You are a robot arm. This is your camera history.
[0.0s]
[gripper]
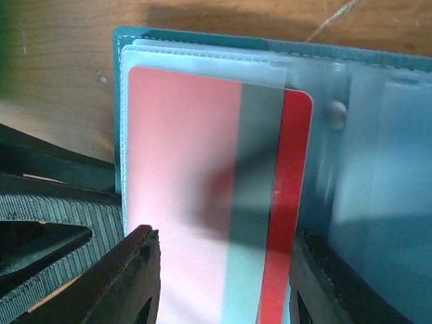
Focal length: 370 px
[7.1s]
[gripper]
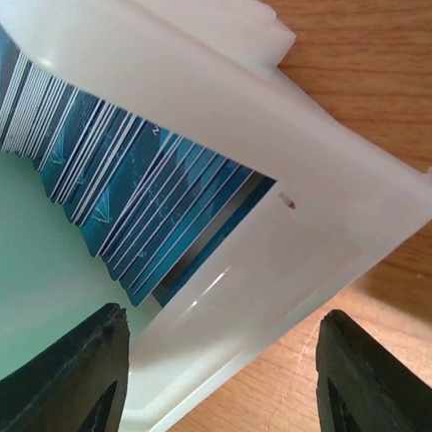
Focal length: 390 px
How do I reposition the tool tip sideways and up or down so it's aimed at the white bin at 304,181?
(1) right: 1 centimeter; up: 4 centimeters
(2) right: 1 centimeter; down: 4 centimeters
1

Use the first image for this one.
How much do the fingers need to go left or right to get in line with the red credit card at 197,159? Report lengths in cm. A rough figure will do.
left: 1 centimeter

